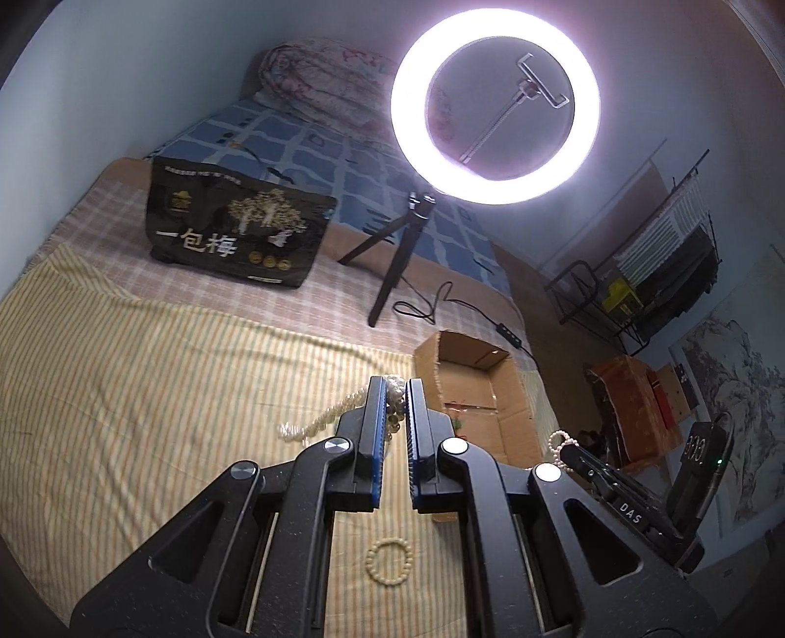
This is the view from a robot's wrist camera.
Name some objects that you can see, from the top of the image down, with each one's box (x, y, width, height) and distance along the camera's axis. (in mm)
black clothes rack: [545, 150, 176, 206], 2311 mm
black snack bag: [146, 157, 191, 131], 300 mm
cardboard box: [415, 331, 129, 137], 481 mm

